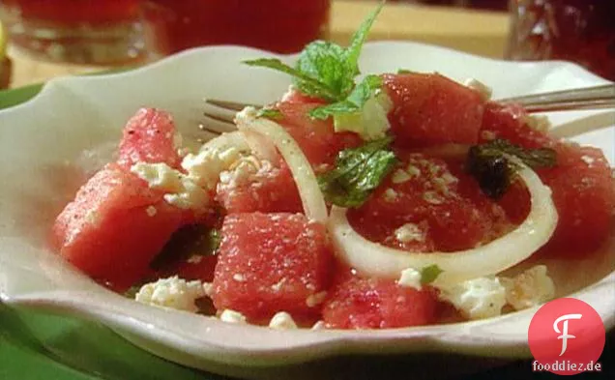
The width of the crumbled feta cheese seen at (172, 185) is 1 inch.
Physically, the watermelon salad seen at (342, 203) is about 6 inches in length.
